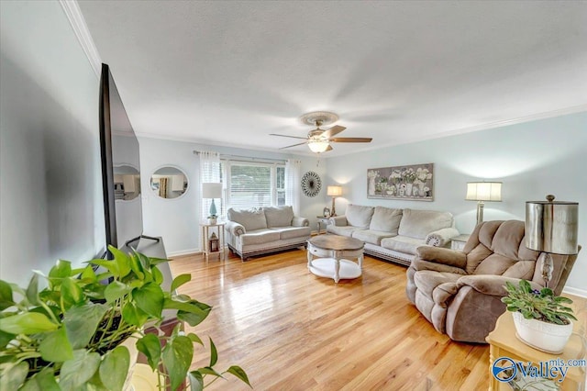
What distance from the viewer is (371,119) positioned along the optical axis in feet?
10.0

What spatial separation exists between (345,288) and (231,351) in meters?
1.62

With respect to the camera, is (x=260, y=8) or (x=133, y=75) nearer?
(x=260, y=8)

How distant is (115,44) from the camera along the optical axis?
4.95 feet

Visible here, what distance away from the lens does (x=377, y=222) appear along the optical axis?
178 inches

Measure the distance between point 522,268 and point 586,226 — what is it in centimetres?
170

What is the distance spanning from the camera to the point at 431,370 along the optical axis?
5.37 feet

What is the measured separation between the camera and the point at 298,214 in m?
5.74

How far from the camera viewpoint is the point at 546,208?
4.09 feet

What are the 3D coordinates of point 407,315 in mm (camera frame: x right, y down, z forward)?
(1192, 1249, 2328)

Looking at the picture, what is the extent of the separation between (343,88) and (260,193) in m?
3.53

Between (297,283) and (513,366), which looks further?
(297,283)

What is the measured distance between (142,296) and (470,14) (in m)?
1.95

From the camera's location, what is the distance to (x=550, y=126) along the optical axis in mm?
2834

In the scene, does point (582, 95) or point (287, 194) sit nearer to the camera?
point (582, 95)

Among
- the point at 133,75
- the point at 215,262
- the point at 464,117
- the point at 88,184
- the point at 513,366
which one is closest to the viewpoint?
the point at 513,366

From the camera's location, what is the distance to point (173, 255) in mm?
4234

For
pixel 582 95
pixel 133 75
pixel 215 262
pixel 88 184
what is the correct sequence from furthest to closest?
pixel 215 262, pixel 582 95, pixel 133 75, pixel 88 184

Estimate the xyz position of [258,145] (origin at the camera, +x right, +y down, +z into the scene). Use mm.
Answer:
(-764, -1081, 4824)

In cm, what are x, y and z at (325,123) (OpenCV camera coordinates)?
(43, -99, 306)

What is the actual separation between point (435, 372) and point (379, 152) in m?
4.10

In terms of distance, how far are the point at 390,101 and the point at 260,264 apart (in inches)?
122

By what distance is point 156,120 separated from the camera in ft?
10.4
